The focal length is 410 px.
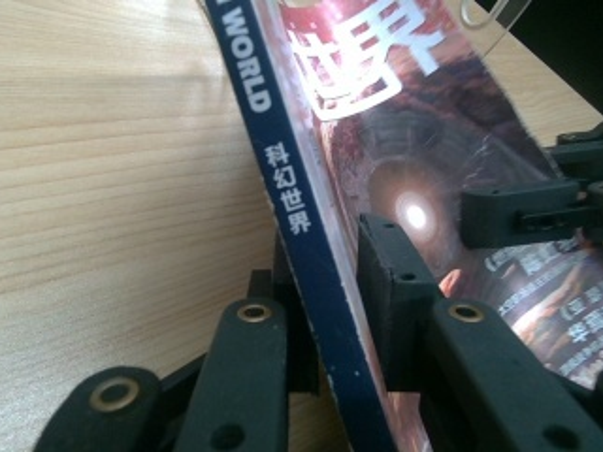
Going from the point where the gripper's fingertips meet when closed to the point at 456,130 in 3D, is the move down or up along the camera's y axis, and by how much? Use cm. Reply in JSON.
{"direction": "up", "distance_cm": 4.9}

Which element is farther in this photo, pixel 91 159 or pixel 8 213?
pixel 91 159

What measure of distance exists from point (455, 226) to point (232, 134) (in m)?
0.12

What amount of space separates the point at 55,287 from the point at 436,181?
0.498 ft

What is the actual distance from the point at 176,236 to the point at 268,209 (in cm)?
4.8

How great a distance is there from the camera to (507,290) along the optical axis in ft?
0.54

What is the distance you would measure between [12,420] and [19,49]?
0.566 feet

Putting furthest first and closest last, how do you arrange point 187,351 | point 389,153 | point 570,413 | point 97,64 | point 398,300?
point 97,64, point 389,153, point 187,351, point 398,300, point 570,413

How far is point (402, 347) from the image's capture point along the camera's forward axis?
2.94 inches

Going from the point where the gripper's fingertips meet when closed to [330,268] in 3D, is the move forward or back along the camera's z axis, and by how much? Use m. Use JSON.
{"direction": "back", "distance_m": 0.050}

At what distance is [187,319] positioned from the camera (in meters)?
0.15

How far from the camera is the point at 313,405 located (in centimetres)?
15.1

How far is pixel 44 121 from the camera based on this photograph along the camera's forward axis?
17.6 centimetres

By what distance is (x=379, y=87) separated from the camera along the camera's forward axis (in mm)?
177

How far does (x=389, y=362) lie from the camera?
7.6 centimetres

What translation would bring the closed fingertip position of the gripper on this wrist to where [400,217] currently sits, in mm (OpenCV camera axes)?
(32, -11, 50)

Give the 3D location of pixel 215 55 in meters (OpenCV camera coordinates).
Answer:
(-0.054, -0.107, 0.256)

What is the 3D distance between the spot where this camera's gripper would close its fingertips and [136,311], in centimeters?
7.6

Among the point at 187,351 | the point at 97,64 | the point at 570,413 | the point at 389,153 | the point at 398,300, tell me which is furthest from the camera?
the point at 97,64

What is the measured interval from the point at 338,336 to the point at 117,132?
0.539 feet

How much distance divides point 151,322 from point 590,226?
0.538 feet

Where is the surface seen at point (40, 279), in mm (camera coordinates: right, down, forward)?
(-90, 18, 138)

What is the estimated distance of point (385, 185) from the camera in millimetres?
165

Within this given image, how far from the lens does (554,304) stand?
165 millimetres

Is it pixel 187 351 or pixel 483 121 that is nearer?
pixel 187 351

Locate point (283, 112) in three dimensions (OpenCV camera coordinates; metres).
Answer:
(-0.003, -0.017, 0.061)

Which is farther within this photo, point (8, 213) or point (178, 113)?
point (178, 113)
